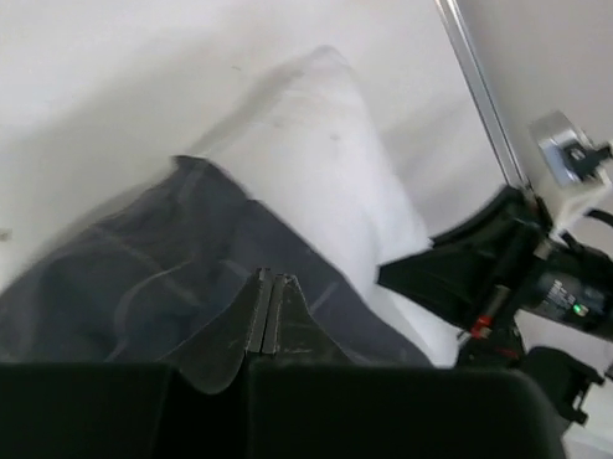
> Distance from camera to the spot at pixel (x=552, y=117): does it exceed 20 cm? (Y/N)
Y
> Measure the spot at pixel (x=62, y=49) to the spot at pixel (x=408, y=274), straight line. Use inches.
approximately 12.9 in
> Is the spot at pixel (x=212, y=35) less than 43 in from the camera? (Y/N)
Y
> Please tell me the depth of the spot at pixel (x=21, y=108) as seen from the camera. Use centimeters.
approximately 36.4 cm
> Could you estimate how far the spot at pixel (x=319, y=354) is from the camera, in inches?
approximately 3.3 in
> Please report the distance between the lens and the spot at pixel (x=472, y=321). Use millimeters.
approximately 367 mm
